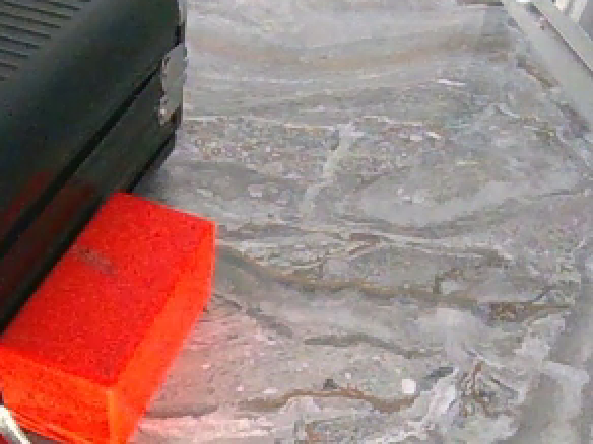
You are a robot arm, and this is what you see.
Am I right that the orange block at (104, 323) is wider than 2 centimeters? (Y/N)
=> Y
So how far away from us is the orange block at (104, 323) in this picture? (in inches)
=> 7.0 inches
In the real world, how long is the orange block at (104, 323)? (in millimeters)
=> 65 millimeters
